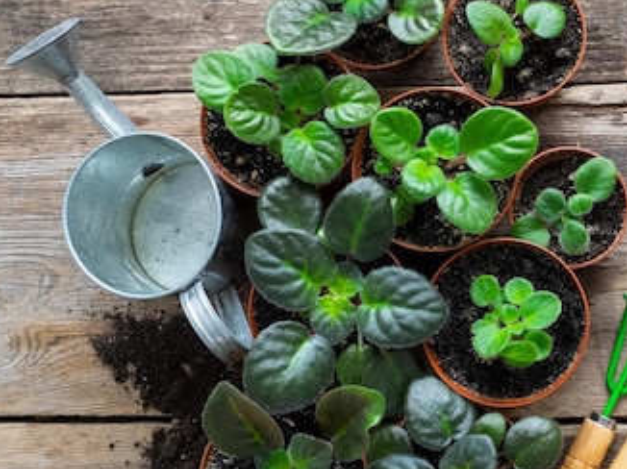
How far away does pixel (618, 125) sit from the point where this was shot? roughly 978 millimeters
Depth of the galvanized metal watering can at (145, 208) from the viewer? roughly 947 millimeters
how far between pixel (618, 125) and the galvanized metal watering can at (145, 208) roughly 283 millimeters
